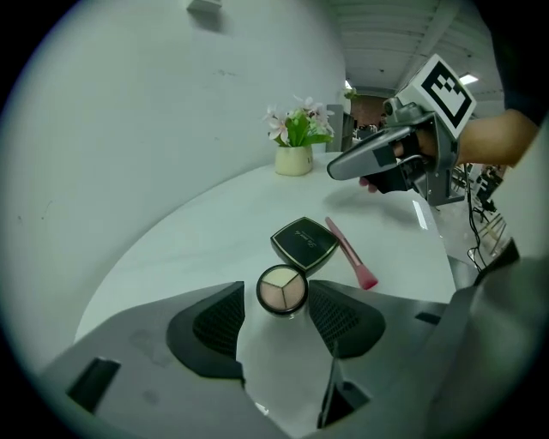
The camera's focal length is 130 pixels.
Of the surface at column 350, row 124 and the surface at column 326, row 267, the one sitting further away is the surface at column 350, row 124.
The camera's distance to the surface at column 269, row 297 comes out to 10 cm.
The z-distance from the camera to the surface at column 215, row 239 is 19 cm.
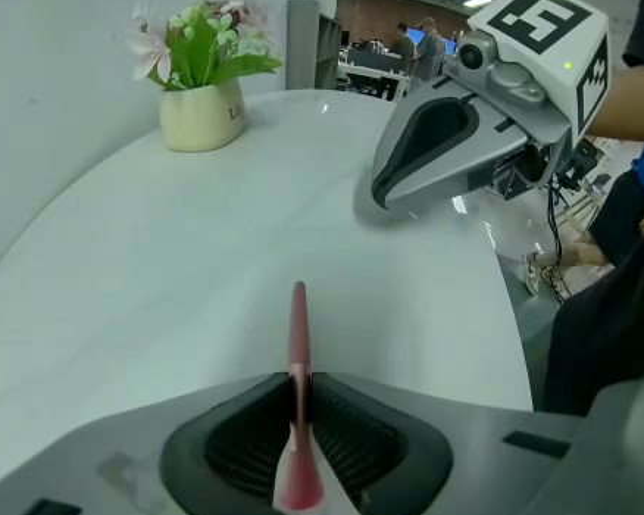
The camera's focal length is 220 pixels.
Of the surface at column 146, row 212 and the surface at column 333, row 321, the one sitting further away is the surface at column 146, row 212.
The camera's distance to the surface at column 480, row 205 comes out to 25 cm.
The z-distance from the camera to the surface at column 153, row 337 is 11 cm.
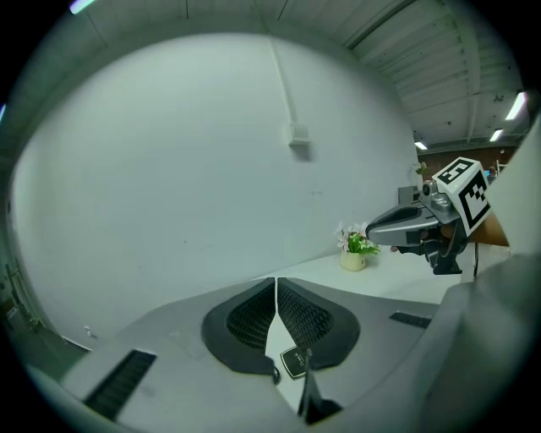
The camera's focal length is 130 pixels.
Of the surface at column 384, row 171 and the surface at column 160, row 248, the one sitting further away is the surface at column 384, row 171.
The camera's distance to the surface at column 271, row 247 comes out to 52 cm.
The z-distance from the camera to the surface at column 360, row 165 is 64 cm.
